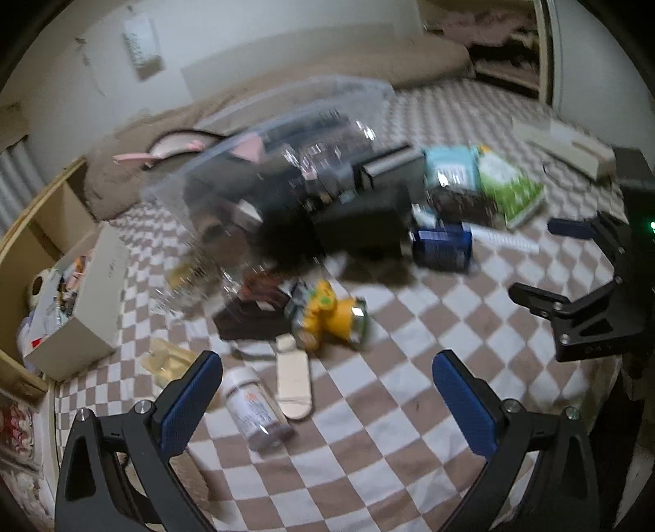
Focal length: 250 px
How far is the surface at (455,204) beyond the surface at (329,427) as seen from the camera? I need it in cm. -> 10.8
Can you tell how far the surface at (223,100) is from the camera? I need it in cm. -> 74.9
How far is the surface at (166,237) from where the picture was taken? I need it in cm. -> 50.4
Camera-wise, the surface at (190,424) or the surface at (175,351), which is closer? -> surface at (190,424)
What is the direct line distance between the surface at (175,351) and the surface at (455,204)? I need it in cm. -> 47.6
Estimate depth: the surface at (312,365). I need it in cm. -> 27.8
